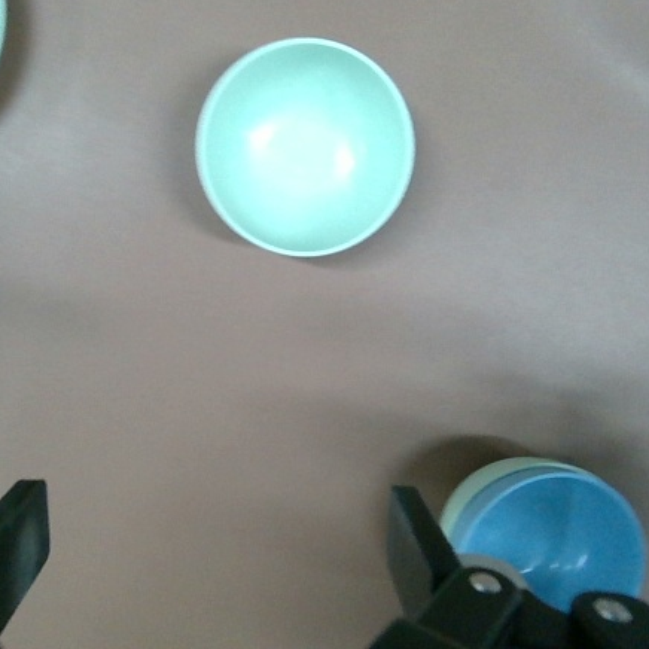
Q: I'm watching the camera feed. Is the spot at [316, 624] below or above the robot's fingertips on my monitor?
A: Below
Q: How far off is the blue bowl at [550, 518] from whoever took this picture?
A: Approx. 428 mm
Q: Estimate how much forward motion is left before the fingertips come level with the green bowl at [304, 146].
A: Approx. 254 mm
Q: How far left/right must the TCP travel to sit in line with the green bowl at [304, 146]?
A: 45 mm right
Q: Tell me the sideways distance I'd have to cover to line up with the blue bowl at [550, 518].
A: 231 mm right
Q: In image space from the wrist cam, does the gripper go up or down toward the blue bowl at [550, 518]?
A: Down
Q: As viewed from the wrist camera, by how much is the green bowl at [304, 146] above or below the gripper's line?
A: 147 mm up
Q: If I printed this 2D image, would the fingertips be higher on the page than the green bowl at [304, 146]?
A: No
